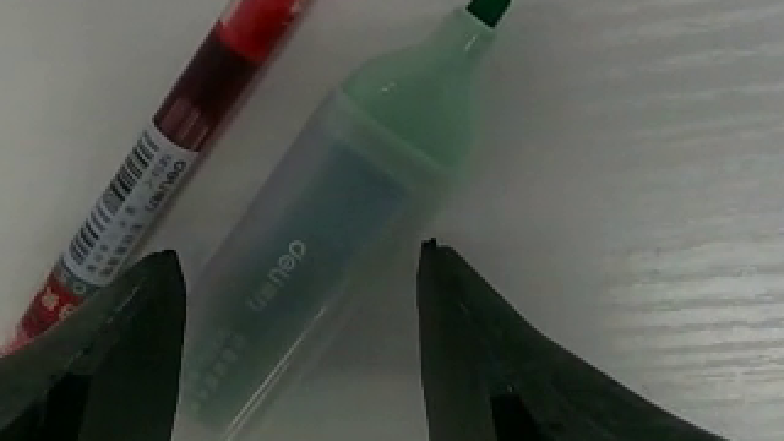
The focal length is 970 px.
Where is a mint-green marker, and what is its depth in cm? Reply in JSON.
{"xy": [380, 153], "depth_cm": 14.2}
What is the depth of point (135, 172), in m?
0.157
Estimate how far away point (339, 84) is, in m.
0.151
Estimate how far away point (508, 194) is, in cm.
15.3
